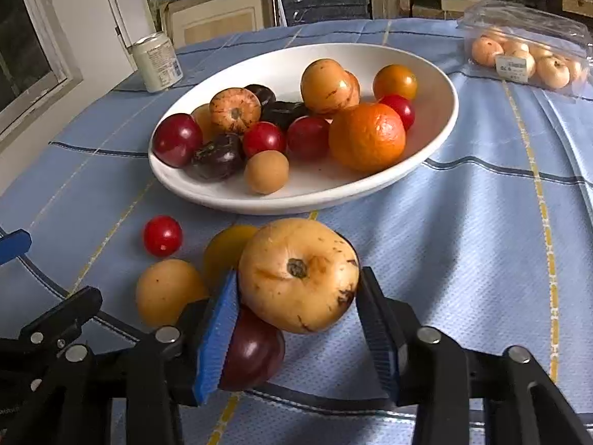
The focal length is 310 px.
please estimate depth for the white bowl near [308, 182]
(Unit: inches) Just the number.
8.2
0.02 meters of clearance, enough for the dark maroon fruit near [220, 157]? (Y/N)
N.
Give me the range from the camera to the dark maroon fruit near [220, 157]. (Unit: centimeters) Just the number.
21.3
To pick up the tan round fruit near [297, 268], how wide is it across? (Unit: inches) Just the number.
1.7
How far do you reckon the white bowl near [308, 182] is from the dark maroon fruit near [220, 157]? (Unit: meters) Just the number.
0.064
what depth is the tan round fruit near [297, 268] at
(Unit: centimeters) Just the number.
10.6
